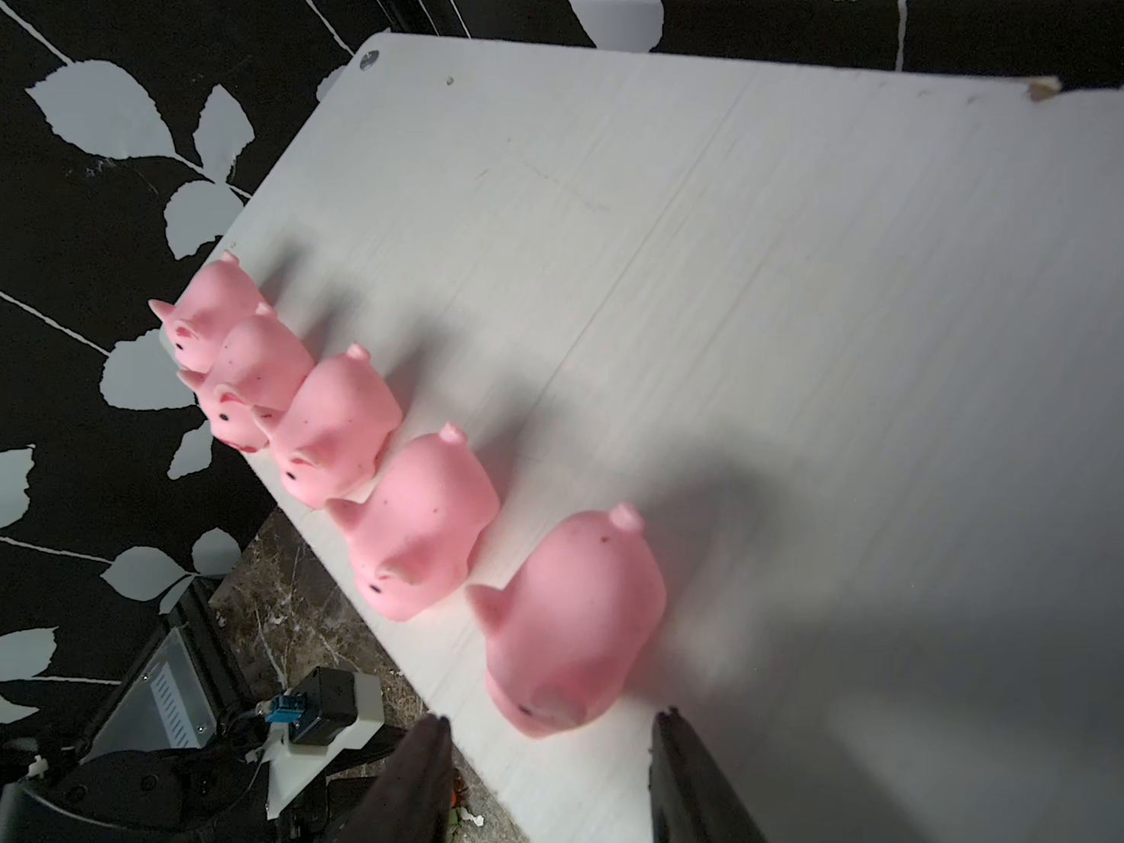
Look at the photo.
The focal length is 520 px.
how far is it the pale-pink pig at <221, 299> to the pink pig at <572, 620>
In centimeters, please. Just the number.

20.2

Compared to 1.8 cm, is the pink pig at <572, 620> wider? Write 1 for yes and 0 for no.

1

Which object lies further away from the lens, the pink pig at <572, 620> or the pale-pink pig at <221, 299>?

pale-pink pig

